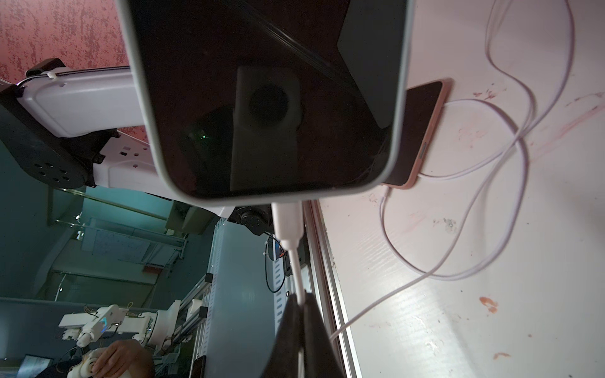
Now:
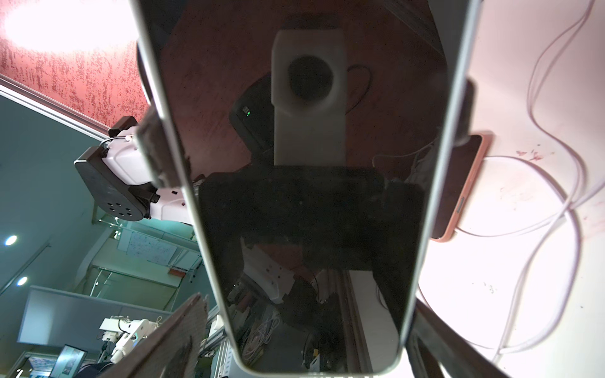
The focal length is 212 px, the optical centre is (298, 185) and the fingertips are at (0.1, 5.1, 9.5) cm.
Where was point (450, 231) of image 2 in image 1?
[414, 176]
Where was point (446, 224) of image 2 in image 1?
[410, 170]
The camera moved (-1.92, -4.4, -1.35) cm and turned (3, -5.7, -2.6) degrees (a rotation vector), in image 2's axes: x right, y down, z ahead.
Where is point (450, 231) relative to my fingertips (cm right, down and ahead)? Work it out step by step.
Same point in image 1: (414, 176)
Lens distortion: small, but non-square pixels can throw off triangulation
Depth by eye ≈ 27.2 cm
Right of the camera ≈ 19.6 cm
Down from the camera ≈ 5.5 cm
From the fingertips = (right, down, depth) − fingertips = (19.6, 5.5, 27.2) − (0.1, 5.1, 9.5) = (19.5, 0.4, 17.7) cm
Between the fingers? no
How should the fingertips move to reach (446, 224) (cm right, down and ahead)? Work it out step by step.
Same point in image 1: (410, 170)
Lens distortion: small, but non-square pixels can throw off triangulation
Depth by eye ≈ 27.4 cm
Right of the camera ≈ 19.2 cm
Down from the camera ≈ 4.7 cm
From the fingertips = (right, down, depth) − fingertips = (19.2, 4.7, 27.4) − (0.1, 5.1, 9.5) = (19.1, -0.4, 17.9) cm
Between the fingers? no
